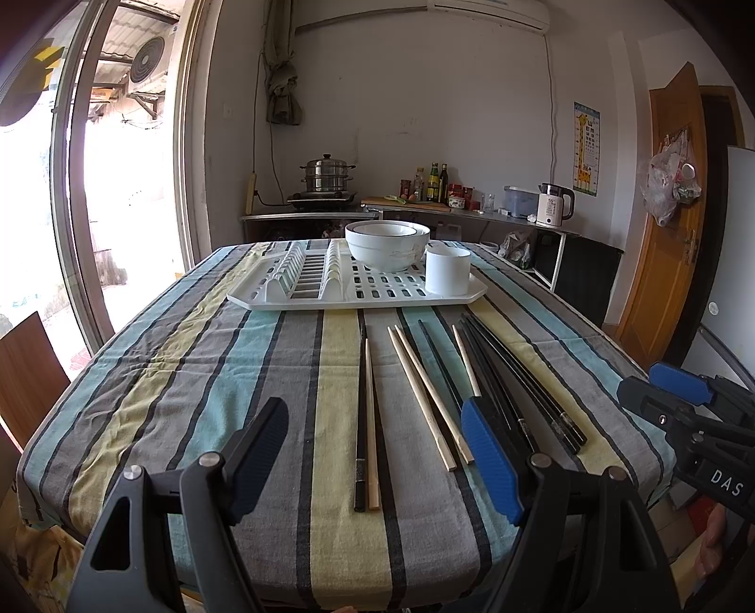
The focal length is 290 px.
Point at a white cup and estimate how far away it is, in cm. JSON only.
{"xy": [447, 270], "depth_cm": 39.6}
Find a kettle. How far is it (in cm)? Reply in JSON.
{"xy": [555, 202], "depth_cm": 119.1}
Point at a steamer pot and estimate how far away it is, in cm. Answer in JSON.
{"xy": [327, 177], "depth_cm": 140.2}
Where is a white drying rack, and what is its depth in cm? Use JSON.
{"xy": [264, 294], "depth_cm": 40.1}
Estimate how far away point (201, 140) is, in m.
0.929
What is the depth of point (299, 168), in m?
1.662
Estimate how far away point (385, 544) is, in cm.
13.0
